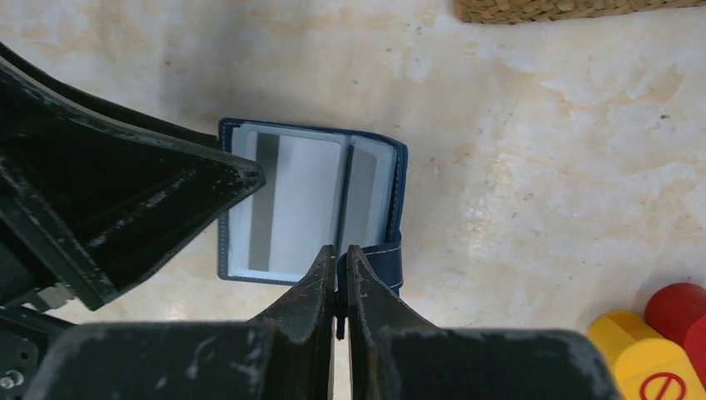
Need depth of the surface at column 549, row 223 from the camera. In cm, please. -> About 21.7 cm.
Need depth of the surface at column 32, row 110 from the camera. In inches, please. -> It's roughly 4.0 in from the lens.
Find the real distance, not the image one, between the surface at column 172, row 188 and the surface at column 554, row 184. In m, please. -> Around 0.204 m.
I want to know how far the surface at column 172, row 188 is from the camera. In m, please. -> Estimated at 0.143 m.
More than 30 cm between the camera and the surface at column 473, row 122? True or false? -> False
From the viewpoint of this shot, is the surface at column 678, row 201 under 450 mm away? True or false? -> True
